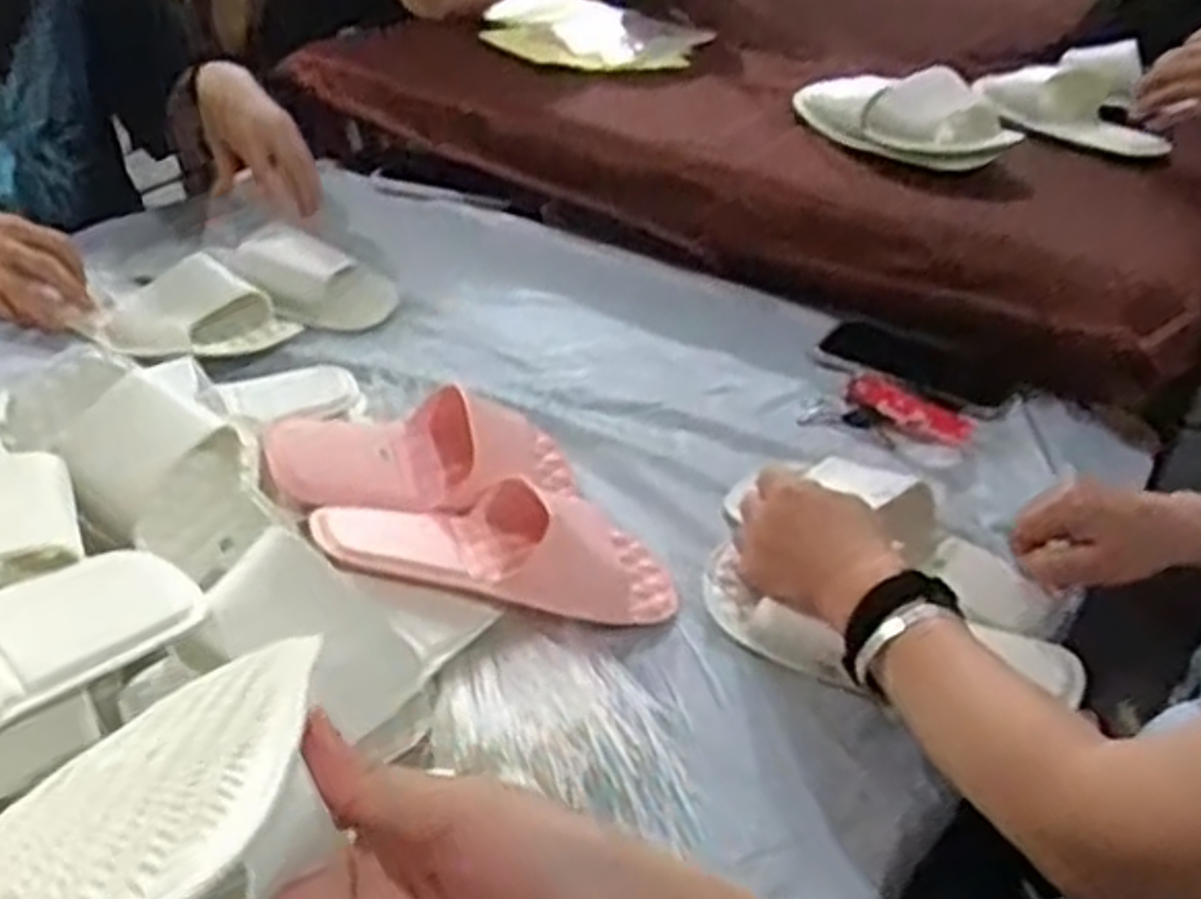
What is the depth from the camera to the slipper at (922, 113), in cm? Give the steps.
Opposite edges: (792, 98), (1023, 138)
Physical span across the line of sight ≈ 20.6 cm
Apparent span = √((1023 − 792)² + (138 − 98)²) = 234 px
Focal length ≈ 1200 px
Distance from the camera = focal length × physical span ÷ apparent span = 1200 × 20.6 ÷ 234 = 105.6 cm
